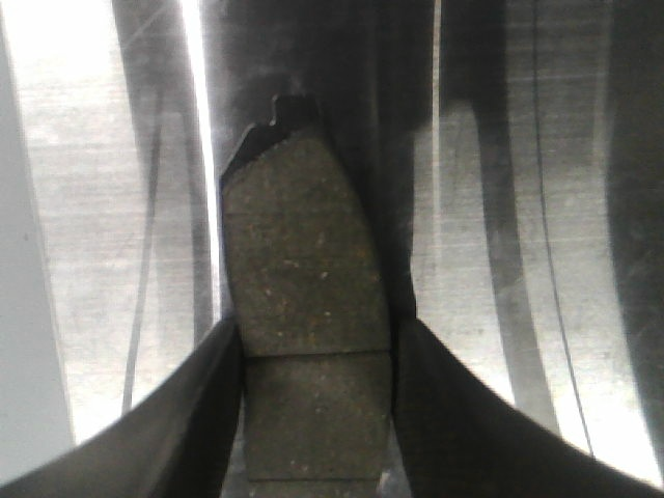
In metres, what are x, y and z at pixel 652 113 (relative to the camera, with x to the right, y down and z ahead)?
(0.075, -0.026, 0.117)

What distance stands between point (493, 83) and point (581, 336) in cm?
6.6

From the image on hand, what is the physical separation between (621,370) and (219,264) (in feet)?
0.343

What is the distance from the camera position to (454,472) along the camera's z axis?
2.95 inches

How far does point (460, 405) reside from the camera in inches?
3.10

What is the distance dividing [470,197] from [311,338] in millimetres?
49

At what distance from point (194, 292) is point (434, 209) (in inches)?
2.42

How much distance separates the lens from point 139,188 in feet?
0.392

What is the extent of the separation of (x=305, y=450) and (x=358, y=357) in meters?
0.025

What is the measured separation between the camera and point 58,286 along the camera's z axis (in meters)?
0.127

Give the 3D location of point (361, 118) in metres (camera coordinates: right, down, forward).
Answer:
(0.010, -0.024, 0.116)

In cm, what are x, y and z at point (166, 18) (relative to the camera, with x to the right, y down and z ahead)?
(-3.3, -4.5, 11.0)

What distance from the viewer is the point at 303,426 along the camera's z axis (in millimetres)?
113

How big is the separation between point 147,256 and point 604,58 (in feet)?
0.374

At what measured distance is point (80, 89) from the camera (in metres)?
0.114

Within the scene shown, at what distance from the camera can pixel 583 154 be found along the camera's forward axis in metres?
0.118

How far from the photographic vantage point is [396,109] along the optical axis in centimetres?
11.5

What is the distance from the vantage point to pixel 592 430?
13.4cm
